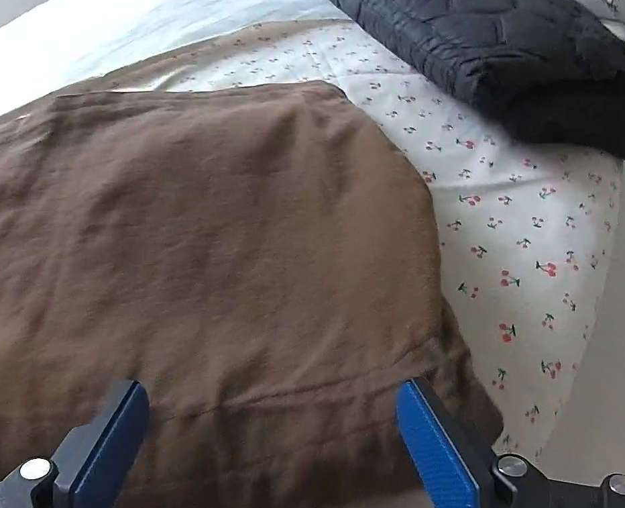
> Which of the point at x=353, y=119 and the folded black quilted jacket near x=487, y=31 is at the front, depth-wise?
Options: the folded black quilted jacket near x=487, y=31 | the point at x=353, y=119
the point at x=353, y=119
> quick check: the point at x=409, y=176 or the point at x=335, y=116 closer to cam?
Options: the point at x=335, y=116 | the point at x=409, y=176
the point at x=409, y=176
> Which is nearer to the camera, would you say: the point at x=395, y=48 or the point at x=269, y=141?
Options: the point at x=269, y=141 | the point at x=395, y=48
the point at x=269, y=141
